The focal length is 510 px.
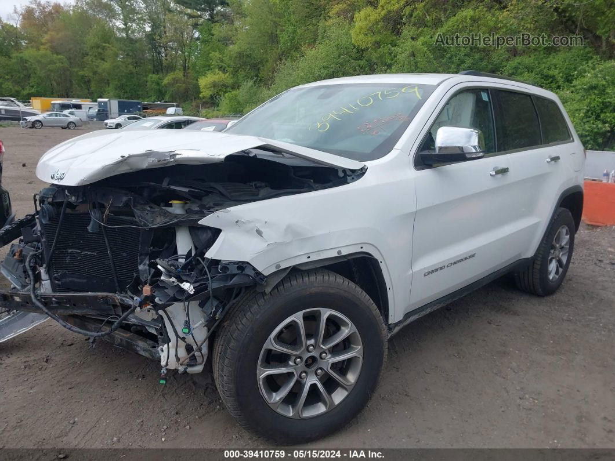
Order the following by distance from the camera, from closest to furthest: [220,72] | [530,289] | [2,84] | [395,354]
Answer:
[395,354]
[530,289]
[220,72]
[2,84]

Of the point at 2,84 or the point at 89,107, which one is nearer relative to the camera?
the point at 89,107

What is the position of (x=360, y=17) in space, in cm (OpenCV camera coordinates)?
(210, -851, 2034)

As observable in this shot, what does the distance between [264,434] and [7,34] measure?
274 ft

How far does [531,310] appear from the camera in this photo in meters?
4.63

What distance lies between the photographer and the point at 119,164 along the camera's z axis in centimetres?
234

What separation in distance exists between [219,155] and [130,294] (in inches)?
33.2

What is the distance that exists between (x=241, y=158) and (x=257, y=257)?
0.61 meters

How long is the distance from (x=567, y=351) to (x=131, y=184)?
337 centimetres

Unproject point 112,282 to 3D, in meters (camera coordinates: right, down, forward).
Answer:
(-1.04, 0.28, 2.71)

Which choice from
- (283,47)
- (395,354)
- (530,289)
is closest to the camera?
(395,354)

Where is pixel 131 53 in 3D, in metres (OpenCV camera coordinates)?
(-23.81, -24.00, 68.81)

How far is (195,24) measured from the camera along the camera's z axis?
205ft

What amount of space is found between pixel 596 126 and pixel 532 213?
8.14 meters

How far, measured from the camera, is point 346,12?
25.0m

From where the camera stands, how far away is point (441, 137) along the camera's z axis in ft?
9.75

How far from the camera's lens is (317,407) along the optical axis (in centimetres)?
274

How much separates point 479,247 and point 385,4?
1801 centimetres

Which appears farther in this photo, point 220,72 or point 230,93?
point 220,72

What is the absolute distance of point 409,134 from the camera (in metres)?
3.12

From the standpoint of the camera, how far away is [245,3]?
4509 cm

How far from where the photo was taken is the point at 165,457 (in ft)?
8.58

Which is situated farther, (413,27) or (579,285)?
(413,27)
